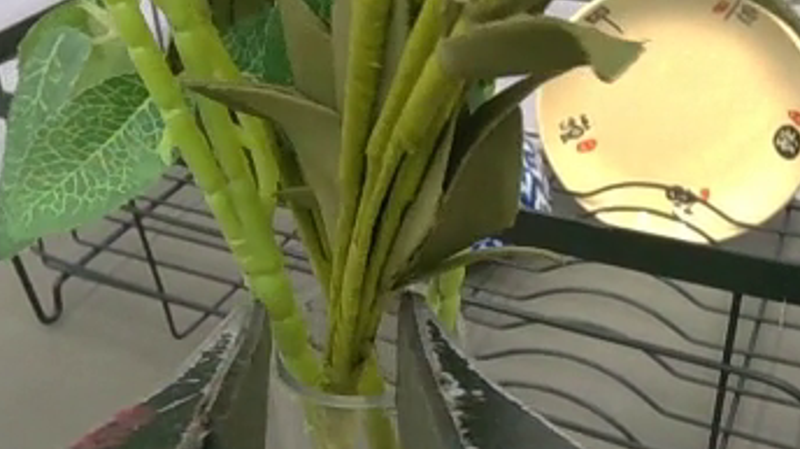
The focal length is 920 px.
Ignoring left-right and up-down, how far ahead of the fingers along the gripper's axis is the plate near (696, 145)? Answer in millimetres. Roughly 272 mm ahead of the tips.
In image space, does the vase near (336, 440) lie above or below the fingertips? In the image, the vase near (336, 440) is below the fingertips.
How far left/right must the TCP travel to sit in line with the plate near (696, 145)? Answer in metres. Around 0.196 m to the right.
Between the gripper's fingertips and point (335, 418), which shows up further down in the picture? In the picture, point (335, 418) appears further down.
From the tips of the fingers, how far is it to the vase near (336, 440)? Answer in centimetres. I'd put it at 2.1 cm.
